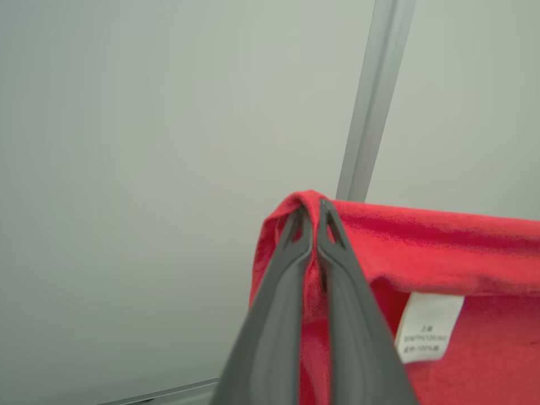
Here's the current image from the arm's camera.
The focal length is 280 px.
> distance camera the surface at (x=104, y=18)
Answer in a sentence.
The surface at (x=104, y=18) sits 29.8 cm from the camera.
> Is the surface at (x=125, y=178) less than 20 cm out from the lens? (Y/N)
N
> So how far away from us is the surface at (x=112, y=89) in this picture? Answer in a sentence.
Looking through the camera, the surface at (x=112, y=89) is about 33.0 cm away.
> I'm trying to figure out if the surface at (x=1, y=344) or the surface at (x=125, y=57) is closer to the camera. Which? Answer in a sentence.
Of the surface at (x=1, y=344) and the surface at (x=125, y=57), the lower depth value goes to the surface at (x=125, y=57).
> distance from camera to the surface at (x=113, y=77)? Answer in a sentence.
Looking through the camera, the surface at (x=113, y=77) is about 32.5 cm away.
